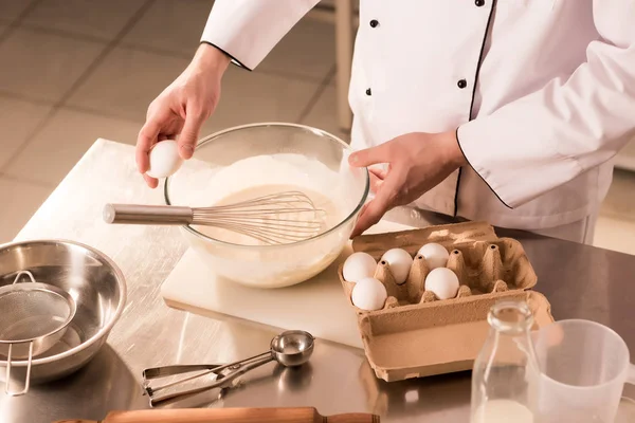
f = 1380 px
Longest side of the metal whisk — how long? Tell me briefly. close to 28 cm
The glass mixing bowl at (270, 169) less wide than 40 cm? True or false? true
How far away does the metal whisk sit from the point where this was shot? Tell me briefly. The metal whisk sits about 174 cm away.
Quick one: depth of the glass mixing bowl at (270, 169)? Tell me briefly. That's 191 cm.
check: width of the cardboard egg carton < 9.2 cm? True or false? false
